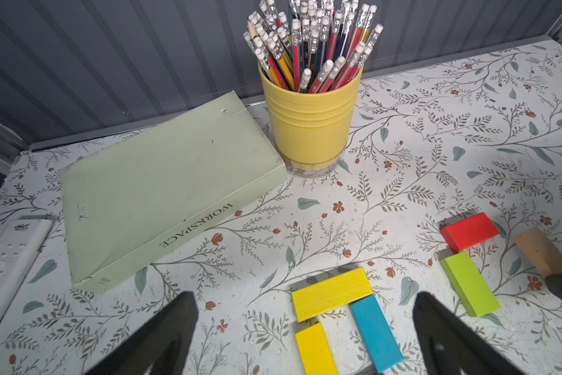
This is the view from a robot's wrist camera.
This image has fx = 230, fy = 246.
Query: Project the fingertip-to-yellow block seen at (348, 287) vector onto the approach axis: how long is it, in m?
Result: 0.12
Query: How much left-right adjustment before the fingers are lined up with the yellow block seen at (348, 287), in m? Use signs: + is right.
Result: 0.05
Query: Report the depth value at the red block seen at (472, 230). Report lengths in m.
Result: 0.29
Query: distance left right from fingers to the red block seen at (472, 230), in m? Positive means right.
Result: 0.21
Query: In the left-right direction, how far is the pale green book seen at (150, 191) from the fingers, in m? Use signs: + is right.
Result: -0.20
Query: Please estimate how far the pale green book seen at (150, 191) lies ahead of the gripper tips along its pointing axis. Report lengths in m.
Result: 0.20
